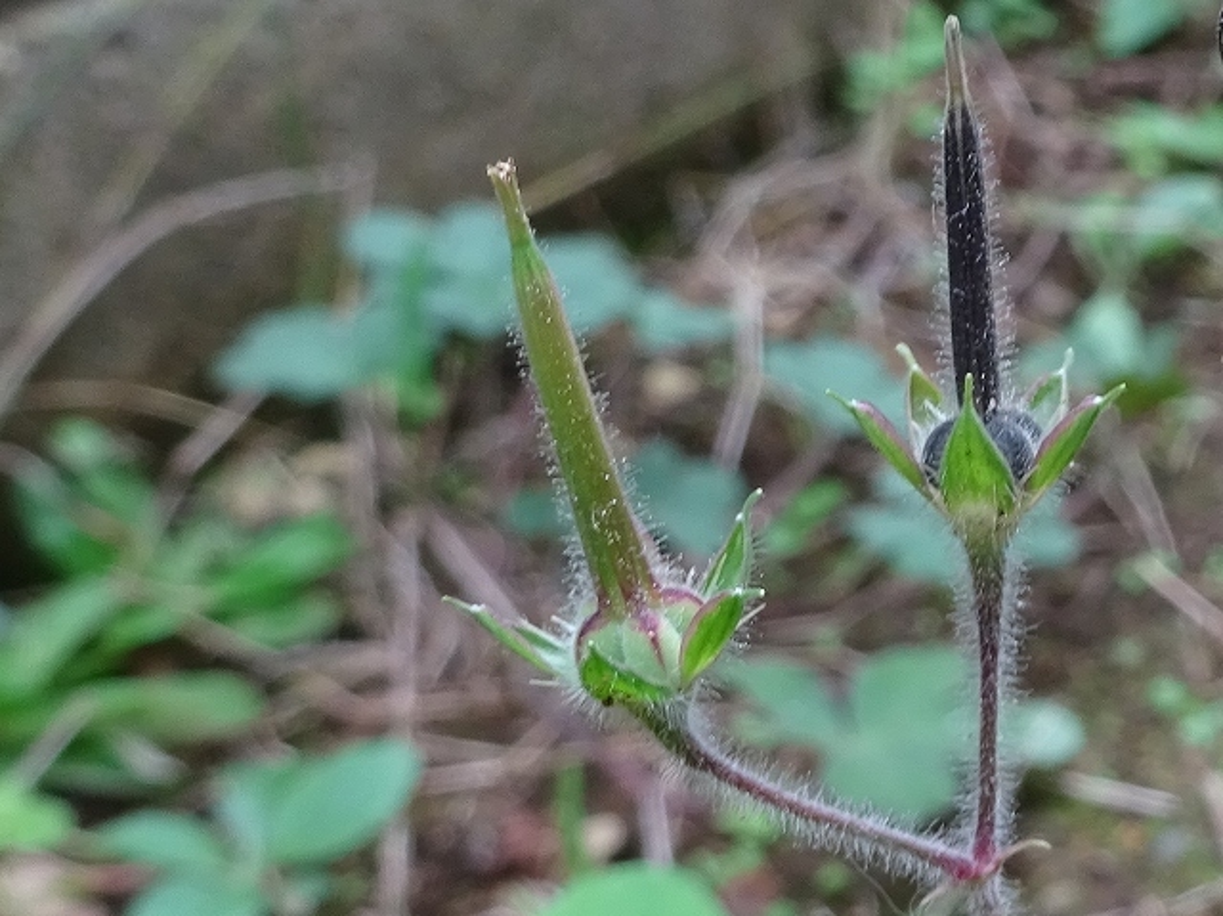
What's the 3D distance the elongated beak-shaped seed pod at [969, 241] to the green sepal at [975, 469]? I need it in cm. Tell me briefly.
Around 1.0 cm, point to point.
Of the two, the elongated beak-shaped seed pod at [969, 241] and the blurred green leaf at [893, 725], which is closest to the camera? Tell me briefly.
Closer: the elongated beak-shaped seed pod
